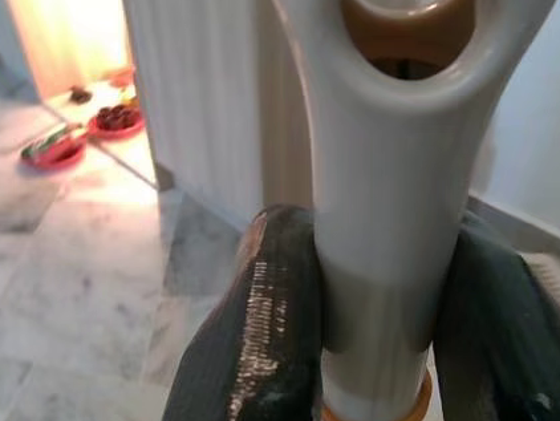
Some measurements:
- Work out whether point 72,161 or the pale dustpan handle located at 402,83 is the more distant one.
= point 72,161
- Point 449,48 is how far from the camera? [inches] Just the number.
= 2.5
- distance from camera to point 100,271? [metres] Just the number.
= 1.142
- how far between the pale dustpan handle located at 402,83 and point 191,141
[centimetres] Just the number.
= 108.4
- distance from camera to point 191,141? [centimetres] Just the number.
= 111.9
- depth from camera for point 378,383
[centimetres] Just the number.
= 9.5
